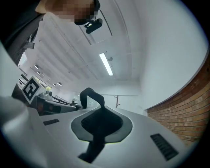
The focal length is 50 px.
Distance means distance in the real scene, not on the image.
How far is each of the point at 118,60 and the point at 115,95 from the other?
73.93 inches

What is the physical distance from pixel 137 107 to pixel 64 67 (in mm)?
6192

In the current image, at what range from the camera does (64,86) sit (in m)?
6.059

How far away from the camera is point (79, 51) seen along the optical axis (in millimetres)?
2270

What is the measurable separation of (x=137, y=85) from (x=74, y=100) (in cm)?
514.9

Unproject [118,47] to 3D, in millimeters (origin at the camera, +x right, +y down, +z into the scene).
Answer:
(565, -1396, 1677)

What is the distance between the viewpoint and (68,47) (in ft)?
7.234

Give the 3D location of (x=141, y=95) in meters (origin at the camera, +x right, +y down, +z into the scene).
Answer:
(1.887, 0.637, 2.083)

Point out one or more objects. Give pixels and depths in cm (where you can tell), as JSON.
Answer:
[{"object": "black strap", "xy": [96, 147]}, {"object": "coat rack", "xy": [117, 100], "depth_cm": 139.7}]

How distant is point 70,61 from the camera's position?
3.061 m

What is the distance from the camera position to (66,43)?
1.951 metres

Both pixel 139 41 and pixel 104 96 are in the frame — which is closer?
pixel 139 41

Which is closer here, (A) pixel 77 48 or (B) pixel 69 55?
(A) pixel 77 48

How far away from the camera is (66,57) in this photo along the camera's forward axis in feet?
9.121

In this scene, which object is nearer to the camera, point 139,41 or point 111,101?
point 139,41

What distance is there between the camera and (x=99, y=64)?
278.5 centimetres

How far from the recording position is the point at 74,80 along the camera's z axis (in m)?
5.507

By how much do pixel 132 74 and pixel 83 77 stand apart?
13.534 feet
